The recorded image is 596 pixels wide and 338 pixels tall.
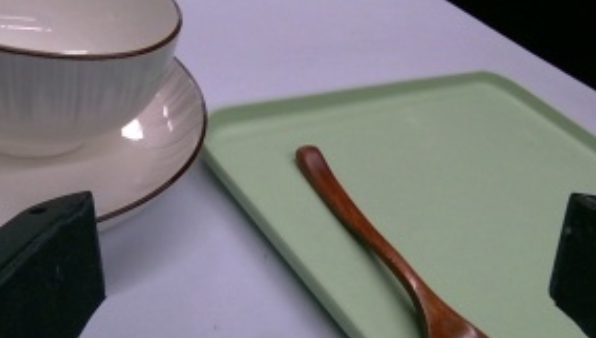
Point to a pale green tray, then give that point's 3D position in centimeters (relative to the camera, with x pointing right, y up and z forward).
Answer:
(487, 158), at (14.3, 0.7, 35.1)

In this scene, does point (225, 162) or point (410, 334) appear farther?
point (225, 162)

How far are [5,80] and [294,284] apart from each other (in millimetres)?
134

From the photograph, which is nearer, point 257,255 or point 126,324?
point 126,324

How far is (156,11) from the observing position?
0.210 m

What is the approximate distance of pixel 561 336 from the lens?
0.230 metres

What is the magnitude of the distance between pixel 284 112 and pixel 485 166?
0.517 ft

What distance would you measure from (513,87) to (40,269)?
490mm

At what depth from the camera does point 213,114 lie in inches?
9.99

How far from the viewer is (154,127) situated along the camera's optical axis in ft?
0.753

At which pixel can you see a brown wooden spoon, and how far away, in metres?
(422, 305), 0.197 metres

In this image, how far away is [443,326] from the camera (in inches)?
7.51

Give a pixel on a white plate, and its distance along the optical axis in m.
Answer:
(152, 148), 0.219 m

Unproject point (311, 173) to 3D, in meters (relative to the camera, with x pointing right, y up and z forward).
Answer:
(0.007, -0.003, 0.252)

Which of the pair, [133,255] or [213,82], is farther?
[213,82]

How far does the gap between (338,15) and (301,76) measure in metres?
0.174

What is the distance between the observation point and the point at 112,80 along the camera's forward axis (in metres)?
0.155

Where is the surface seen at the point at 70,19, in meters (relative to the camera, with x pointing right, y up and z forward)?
(-0.112, 0.073, 0.223)

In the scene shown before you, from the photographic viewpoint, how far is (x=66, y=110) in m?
0.152

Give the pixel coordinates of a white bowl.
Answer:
(3, 43)

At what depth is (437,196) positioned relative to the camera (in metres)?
0.290
